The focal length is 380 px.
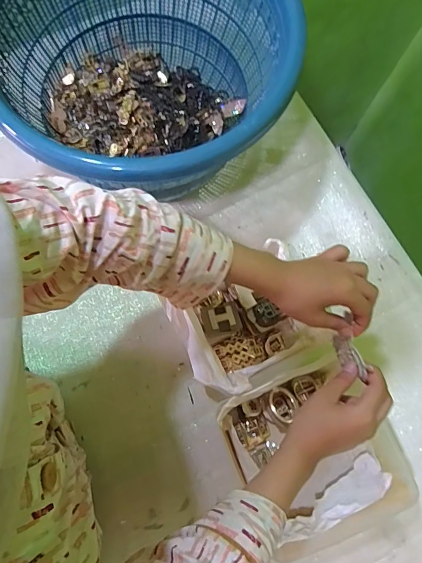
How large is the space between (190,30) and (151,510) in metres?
0.72

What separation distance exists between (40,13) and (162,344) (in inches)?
19.29

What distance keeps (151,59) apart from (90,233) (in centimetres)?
47.7

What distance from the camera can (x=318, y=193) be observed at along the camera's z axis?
63.1cm

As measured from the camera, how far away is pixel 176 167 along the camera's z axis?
0.41m

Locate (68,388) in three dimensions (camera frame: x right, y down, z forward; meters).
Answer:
(-0.203, 0.153, 0.505)

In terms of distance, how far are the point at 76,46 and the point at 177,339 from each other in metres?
0.48

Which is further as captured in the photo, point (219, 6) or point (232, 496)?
point (219, 6)

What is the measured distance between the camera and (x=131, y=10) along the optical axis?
61.2cm

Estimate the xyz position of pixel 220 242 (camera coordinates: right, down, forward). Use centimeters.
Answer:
(0.7, -3.4, 36.0)

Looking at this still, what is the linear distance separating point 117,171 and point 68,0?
1.108ft

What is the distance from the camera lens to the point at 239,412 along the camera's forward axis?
1.662ft

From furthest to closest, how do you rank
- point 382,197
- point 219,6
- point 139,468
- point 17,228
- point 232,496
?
point 382,197, point 219,6, point 139,468, point 232,496, point 17,228

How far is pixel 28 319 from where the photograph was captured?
52.4cm

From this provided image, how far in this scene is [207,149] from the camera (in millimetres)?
409

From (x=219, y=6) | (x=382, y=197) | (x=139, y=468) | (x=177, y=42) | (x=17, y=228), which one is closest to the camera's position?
(x=17, y=228)

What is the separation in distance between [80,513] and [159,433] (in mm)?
216

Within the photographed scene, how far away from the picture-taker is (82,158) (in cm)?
39.6

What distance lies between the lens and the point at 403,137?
1.24m

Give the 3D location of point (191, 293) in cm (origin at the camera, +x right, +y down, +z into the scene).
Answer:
(-2.1, 1.4, 38.2)

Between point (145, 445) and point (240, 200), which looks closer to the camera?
point (145, 445)

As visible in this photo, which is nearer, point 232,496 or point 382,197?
point 232,496

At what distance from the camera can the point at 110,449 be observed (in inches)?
19.22
